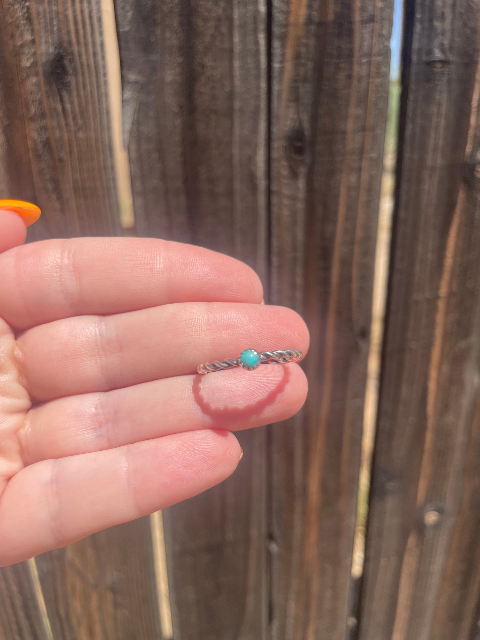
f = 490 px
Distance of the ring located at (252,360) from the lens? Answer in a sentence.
The picture puts the ring located at (252,360) at a depth of 9.1 centimetres.
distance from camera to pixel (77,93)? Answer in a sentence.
The distance from the camera to pixel (77,93) is 9.6 centimetres.
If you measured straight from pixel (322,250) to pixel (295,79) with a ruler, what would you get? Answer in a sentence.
The Euclidean distance from pixel (322,250) to pixel (295,79) measures 3.5 centimetres.
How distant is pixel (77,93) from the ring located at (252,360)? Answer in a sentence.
A string stretched from the ring located at (252,360) to pixel (77,93) would measure 6.3 centimetres.
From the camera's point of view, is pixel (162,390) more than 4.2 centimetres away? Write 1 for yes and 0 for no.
1
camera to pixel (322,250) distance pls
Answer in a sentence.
Pixel (322,250) is at a depth of 10.8 centimetres.
